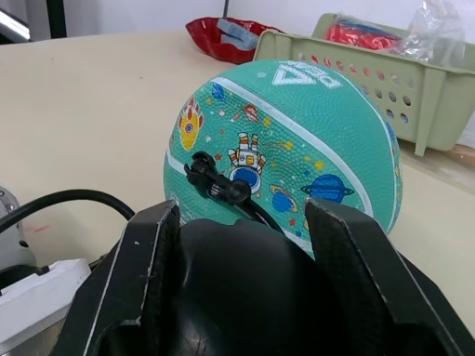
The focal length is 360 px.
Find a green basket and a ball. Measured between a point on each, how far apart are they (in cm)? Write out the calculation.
Green basket: pixel (428, 102), depth ~ 43.5 cm
Ball: pixel (285, 126), depth ~ 20.3 cm
Gap in the image plane ~ 23.5 cm
Depth gap = 43.5 - 20.3 = 23.2 cm
Straight-line distance = sqrt(gap in the image plane**2 + depth gap**2) = sqrt(23.5**2 + 23.2**2) = 33.0 cm
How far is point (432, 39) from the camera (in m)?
0.516
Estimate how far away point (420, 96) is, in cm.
44.1
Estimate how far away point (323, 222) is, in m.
0.083
